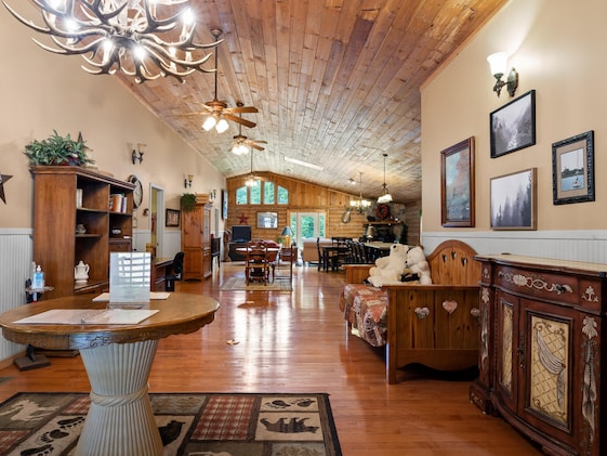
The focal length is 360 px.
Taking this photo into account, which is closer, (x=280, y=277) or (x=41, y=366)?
(x=41, y=366)

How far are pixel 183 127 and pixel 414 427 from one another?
6748 millimetres

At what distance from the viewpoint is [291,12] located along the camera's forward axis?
10.6 feet

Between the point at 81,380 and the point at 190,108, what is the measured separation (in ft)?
16.1

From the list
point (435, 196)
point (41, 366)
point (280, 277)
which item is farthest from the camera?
point (280, 277)

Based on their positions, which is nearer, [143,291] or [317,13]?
[143,291]

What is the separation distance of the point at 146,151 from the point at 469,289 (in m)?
5.20

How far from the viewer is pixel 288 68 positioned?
4.46 meters

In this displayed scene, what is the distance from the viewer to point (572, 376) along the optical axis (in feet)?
5.30

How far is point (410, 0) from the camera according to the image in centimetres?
274

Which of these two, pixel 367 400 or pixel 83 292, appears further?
pixel 83 292

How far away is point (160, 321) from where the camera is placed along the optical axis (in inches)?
55.7

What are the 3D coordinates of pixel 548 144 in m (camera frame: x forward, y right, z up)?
(2.28, 1.49, 0.51)

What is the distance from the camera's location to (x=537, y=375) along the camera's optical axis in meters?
1.82

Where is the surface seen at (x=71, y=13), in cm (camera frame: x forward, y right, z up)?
(187, -123, 114)

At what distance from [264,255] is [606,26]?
580 centimetres

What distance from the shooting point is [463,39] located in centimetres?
323

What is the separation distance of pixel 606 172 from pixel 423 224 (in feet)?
8.21

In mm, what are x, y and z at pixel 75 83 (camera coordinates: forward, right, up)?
(3755, -2443, 1539)

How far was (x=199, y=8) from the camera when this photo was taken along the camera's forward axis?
3450 millimetres

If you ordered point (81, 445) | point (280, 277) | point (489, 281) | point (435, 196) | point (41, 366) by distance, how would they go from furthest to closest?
point (280, 277), point (435, 196), point (41, 366), point (489, 281), point (81, 445)

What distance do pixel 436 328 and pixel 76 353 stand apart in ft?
9.92

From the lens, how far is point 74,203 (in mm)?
3074
